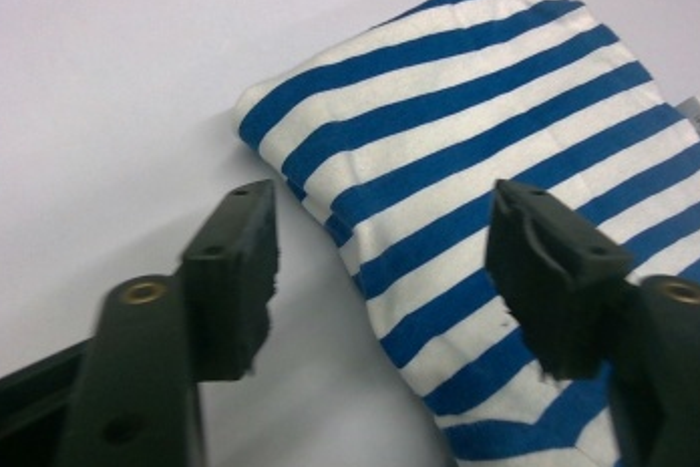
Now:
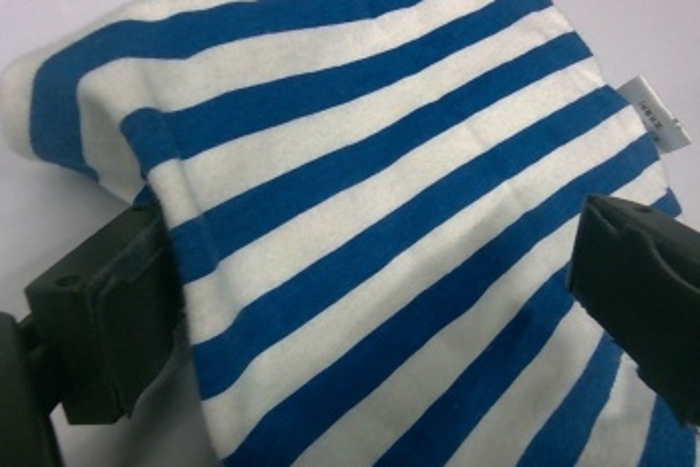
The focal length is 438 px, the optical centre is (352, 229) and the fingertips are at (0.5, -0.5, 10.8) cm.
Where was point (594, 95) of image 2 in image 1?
[653, 110]
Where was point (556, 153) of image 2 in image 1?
[620, 154]
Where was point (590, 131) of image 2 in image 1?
[650, 138]
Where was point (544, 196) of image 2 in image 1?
[609, 186]
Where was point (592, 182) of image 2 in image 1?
[651, 178]
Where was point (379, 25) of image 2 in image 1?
[482, 56]
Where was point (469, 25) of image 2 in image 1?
[550, 56]
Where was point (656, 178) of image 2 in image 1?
out of view
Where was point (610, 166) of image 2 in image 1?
[666, 166]
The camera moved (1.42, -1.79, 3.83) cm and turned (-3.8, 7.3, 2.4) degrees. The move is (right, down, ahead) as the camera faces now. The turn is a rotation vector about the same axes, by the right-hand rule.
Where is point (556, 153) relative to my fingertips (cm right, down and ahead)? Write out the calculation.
In image 1: (620, 154)
Lens distortion: small
With the camera's turn undone = (620, 154) rotated by (3.8, -7.3, -2.4) degrees = (548, 120)
Disparity in y = 120 - 153 = -33 px
Pixels from centre = 120 - 229 = -109 px
Depth = (focal length * move down - pixels from centre * move ahead) / disparity = (438 * (-1.79) - (-109) * 3.83) / (-33) = (-784.02 - (-417.47)) / (-33) = -366.55 / (-33) = 11.1 cm
Right of the camera = (x - centre x) * depth / focal length = (556 - 352) * 11.1 / 438 = 5.2 cm
Down from the camera = (y - centre y) * depth / focal length = (153 - 229) * 11.1 / 438 = -1.9 cm
From the fingertips = (right, down, depth) - fingertips = (5.2, -1.9, 11.1) - (0.5, -0.5, 10.8) = (4.7, -1.4, 0.3) cm
Would the fingertips close on that exact spot? maybe
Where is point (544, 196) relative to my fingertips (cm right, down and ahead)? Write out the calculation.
In image 1: (609, 186)
Lens distortion: small
With the camera's turn undone = (609, 186) rotated by (3.8, -7.3, -2.4) degrees = (538, 151)
Disparity in y = 151 - 196 = -45 px
Pixels from centre = 151 - 229 = -78 px
Depth = (focal length * move down - pixels from centre * move ahead) / disparity = (438 * (-1.79) - (-78) * 3.83) / (-45) = (-784.02 - (-298.74)) / (-45) = -485.28 / (-45) = 10.8 cm
Right of the camera = (x - centre x) * depth / focal length = (544 - 352) * 10.8 / 438 = 4.7 cm
Down from the camera = (y - centre y) * depth / focal length = (196 - 229) * 10.8 / 438 = -0.8 cm
From the fingertips = (right, down, depth) - fingertips = (4.7, -0.8, 10.8) - (0.5, -0.5, 10.8) = (4.2, -0.3, 0.0) cm
Would the fingertips close on that exact spot? maybe
